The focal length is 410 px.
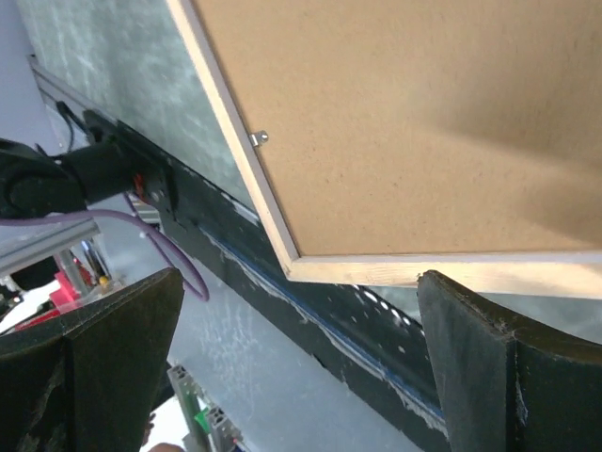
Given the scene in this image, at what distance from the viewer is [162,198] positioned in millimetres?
450

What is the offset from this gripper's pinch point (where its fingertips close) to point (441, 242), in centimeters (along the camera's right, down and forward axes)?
(6.9, -1.0, 4.8)

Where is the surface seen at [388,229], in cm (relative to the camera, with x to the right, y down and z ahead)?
(4.7, 0.2, 22.0)

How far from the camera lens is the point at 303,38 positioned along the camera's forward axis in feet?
0.68

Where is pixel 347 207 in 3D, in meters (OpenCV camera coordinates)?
(0.027, -0.011, 0.237)

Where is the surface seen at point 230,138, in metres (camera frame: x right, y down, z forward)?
(-0.047, -0.059, 0.276)

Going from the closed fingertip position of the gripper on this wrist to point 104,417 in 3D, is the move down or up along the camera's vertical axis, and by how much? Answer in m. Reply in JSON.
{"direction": "down", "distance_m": 0.026}

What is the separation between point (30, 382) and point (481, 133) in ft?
0.52

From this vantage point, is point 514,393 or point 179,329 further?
point 179,329

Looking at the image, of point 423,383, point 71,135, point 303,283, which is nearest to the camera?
point 423,383

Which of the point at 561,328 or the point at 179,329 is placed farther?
the point at 179,329

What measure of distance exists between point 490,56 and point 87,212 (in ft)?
1.42

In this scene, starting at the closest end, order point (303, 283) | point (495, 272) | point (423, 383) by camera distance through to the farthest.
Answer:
1. point (495, 272)
2. point (423, 383)
3. point (303, 283)

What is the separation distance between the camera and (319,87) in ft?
0.70

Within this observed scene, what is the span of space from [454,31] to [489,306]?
0.11 m

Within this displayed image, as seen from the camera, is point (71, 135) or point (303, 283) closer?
point (303, 283)

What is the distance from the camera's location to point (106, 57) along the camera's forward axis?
0.42 metres

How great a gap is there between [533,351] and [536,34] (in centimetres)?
11.4

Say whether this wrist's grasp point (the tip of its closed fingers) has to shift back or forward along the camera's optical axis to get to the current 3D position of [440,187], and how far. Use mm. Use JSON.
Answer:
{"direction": "forward", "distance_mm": 34}

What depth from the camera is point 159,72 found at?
352 mm

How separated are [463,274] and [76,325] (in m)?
0.16

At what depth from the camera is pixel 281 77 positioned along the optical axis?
228mm

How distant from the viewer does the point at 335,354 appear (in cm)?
33.1

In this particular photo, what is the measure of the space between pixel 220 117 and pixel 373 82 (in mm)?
123

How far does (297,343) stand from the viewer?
14.71 inches

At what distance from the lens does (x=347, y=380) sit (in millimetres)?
337

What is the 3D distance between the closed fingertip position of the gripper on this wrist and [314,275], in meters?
0.12
